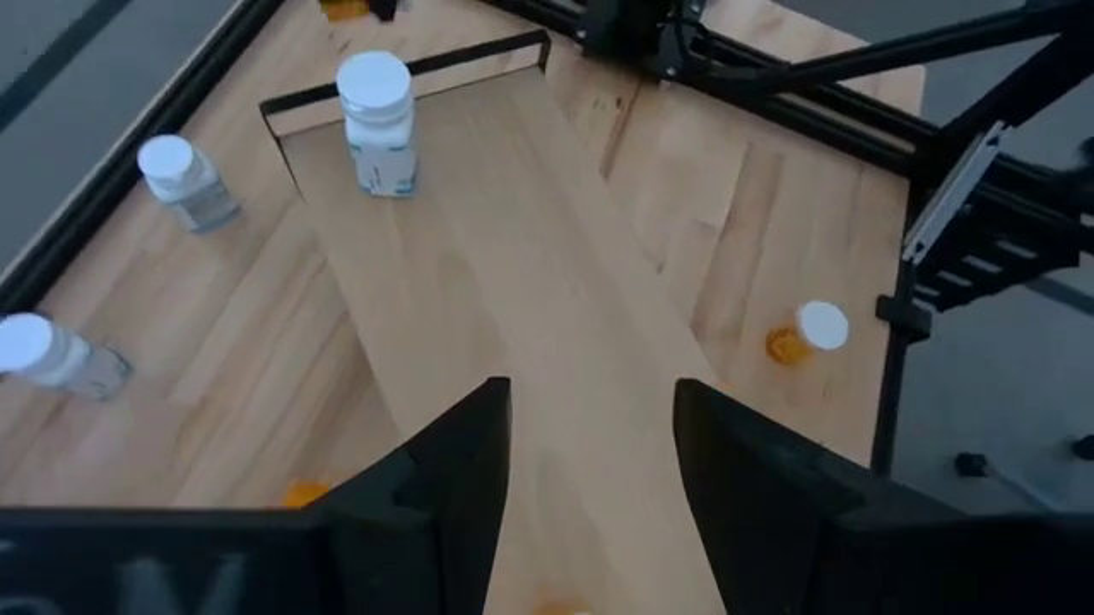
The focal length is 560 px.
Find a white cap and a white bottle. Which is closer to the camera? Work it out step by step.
White cap: at (823, 322), depth: about 47.9 cm
White bottle: at (373, 76), depth: about 29.9 cm
Depths: 29.9 < 47.9
Closer to the camera: white bottle
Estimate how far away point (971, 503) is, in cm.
137.1
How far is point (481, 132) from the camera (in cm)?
39.7
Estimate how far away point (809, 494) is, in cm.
6.4
